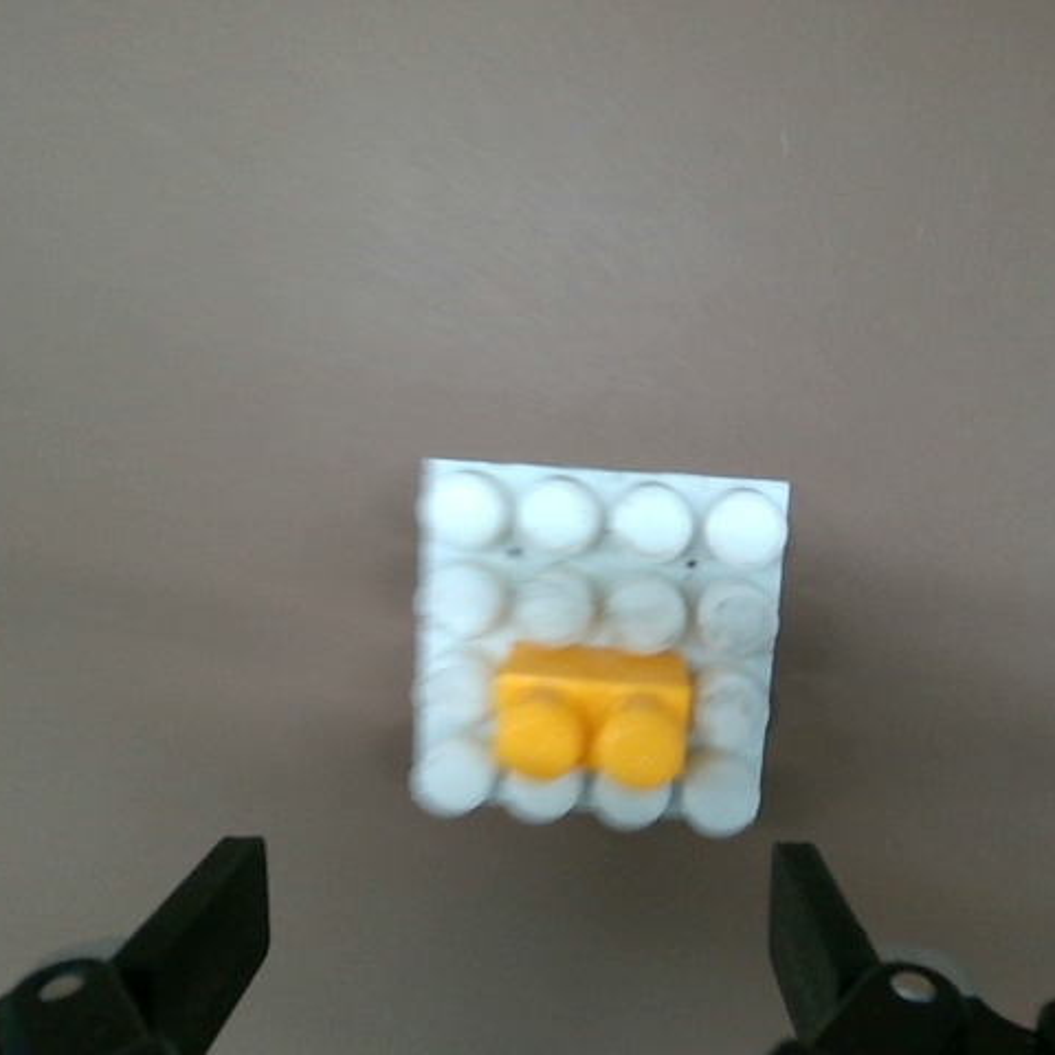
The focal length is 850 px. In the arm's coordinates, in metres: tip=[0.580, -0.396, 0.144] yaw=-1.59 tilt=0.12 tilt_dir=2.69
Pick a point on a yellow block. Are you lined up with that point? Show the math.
Yellow block: at (592, 711)
Going straight down, the gripper lands at: (563, 652)
Gap right in the picture ≈ 0.010 m
Gap up in the picture ≈ -0.014 m
Picture right, in the arm's axes = (cos(yaw), sin(yaw)) = (cos(-1.59), sin(-1.59)) = (-0.019, -1.000)
Picture up, in the arm's axes = (-sin(yaw), cos(yaw)) = (1.000, -0.019)
Move = gap right × picture right + gap up × picture up = 0.010 × (-0.019, -1.000) + (-0.014) × (1.000, -0.019) = (-0.014, -0.010) m
Goal = tip + move = (0.580, -0.396) + (-0.014, -0.010) = (0.566, -0.406) m
Distance to move = √((-0.014)² + (-0.010)²) = 0.017 m
Lined up (within 0.02 m)? 0.017 < 0.02, so yes
